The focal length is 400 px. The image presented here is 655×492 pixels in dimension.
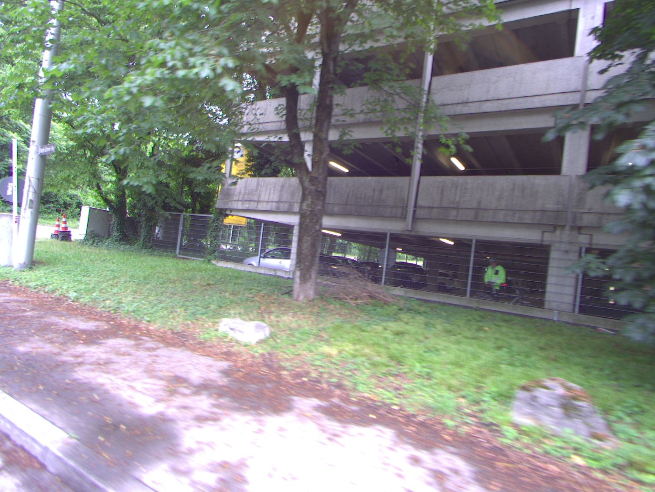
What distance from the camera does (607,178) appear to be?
517cm

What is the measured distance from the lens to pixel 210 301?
755 centimetres

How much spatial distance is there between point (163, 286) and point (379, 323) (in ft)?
16.3

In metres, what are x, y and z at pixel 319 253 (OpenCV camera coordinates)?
(-0.15, 0.14, 8.17)

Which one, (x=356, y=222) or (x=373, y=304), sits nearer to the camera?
(x=373, y=304)

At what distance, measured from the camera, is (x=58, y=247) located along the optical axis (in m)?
14.5

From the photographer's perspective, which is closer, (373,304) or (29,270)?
(373,304)

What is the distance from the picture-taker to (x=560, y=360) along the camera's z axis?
5.38 metres

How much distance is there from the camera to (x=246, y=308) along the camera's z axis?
7.47 metres

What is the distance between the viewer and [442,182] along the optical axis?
37.4ft

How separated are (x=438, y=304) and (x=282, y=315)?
527cm

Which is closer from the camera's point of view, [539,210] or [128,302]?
[128,302]

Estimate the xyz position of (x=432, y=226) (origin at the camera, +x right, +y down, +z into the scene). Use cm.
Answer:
(301, -55, 1157)

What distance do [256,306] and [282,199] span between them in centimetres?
731

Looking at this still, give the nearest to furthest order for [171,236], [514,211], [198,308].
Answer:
[198,308]
[514,211]
[171,236]

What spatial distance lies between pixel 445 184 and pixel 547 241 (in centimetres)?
300

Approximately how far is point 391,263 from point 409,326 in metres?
5.57

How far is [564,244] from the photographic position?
974cm

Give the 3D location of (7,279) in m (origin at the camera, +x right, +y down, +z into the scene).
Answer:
(-6.55, 0.66, 8.35)

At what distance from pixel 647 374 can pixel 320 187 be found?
230 inches

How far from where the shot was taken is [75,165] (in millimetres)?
14382

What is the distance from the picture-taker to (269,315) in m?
6.87

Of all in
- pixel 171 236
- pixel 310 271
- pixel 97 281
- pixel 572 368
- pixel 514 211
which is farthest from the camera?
pixel 171 236
